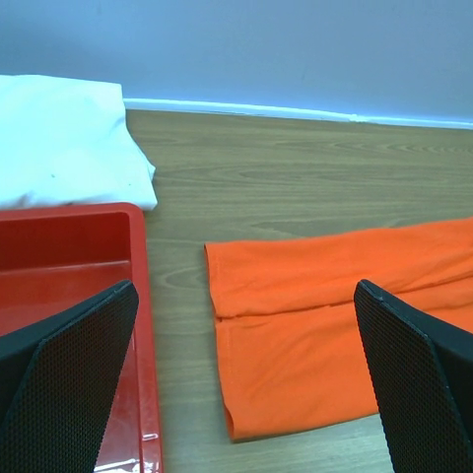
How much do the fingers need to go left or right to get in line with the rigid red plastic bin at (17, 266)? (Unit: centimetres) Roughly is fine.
24 centimetres to the left
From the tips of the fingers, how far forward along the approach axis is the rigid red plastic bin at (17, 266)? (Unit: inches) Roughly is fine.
approximately 6 inches
